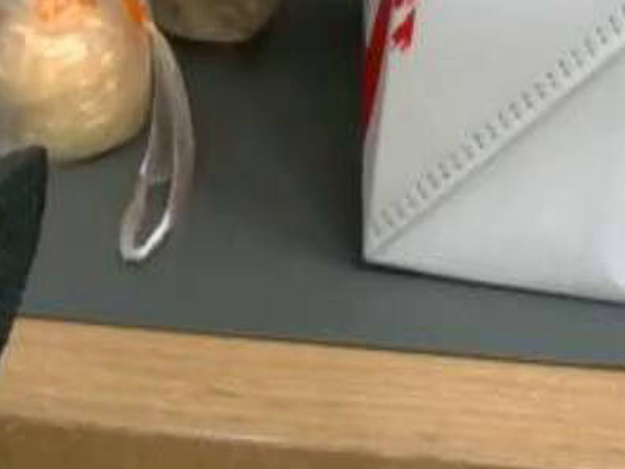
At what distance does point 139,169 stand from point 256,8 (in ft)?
0.411

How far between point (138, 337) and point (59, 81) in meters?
0.105

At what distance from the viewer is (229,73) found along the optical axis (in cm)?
41.7

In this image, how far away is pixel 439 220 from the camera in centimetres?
28.5

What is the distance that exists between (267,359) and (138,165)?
115mm

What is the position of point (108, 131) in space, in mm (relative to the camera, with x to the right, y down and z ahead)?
(-92, -35, 337)

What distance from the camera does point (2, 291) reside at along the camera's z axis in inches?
4.16

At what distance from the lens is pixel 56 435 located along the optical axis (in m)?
0.235

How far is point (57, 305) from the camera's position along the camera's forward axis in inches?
10.55

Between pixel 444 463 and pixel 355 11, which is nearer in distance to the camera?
pixel 444 463

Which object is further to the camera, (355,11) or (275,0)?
(355,11)

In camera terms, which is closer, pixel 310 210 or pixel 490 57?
pixel 490 57

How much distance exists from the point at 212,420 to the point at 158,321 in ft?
0.136

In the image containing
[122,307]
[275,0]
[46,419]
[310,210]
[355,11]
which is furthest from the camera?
[355,11]

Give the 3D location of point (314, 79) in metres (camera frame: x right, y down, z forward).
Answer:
(0.001, -0.064, 0.419)

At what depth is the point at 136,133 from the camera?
0.354 meters

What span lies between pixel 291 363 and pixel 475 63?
9.9cm

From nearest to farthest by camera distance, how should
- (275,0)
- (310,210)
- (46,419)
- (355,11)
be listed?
(46,419), (310,210), (275,0), (355,11)

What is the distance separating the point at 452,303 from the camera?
0.942 ft

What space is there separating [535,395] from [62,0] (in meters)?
0.225

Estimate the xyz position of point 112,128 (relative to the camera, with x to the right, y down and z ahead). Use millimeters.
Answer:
(-90, -36, 338)

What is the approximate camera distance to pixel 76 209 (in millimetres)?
312

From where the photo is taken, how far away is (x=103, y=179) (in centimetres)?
32.9
